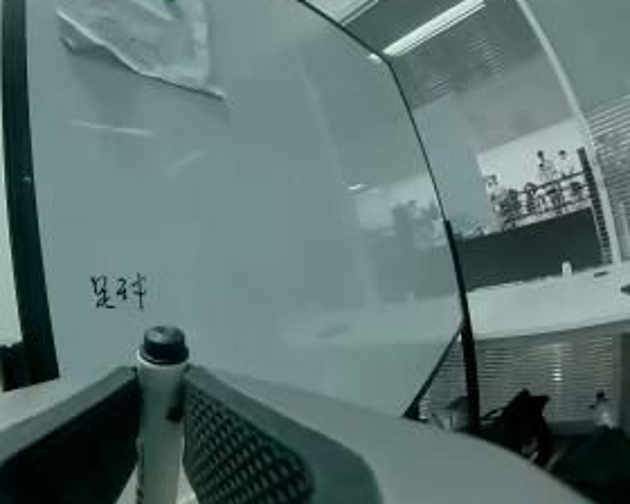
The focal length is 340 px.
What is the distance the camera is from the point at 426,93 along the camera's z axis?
1.822m

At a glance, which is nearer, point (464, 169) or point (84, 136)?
point (84, 136)

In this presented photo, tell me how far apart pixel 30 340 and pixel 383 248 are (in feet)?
2.048

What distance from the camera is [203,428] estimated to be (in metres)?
0.094

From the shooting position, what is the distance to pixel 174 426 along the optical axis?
101mm

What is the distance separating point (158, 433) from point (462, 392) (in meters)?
1.966

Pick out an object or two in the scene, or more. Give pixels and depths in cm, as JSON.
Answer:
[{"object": "crumpled white paper sheet", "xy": [145, 28], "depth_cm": 28.9}, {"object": "tall black-framed whiteboard", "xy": [208, 183], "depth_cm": 33.0}]

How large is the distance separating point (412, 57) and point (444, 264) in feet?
4.150

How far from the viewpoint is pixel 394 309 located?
27.68 inches

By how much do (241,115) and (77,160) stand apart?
0.236 metres

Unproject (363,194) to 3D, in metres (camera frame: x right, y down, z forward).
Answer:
(0.093, -0.106, 0.671)

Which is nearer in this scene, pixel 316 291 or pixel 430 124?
pixel 316 291

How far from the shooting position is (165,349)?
0.311 ft

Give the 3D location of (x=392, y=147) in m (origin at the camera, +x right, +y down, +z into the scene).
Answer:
(0.213, -0.267, 0.927)

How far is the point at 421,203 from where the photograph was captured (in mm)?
1043

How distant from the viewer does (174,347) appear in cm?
9.7

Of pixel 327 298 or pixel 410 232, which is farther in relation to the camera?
pixel 410 232

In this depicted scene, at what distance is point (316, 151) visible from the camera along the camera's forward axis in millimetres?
546
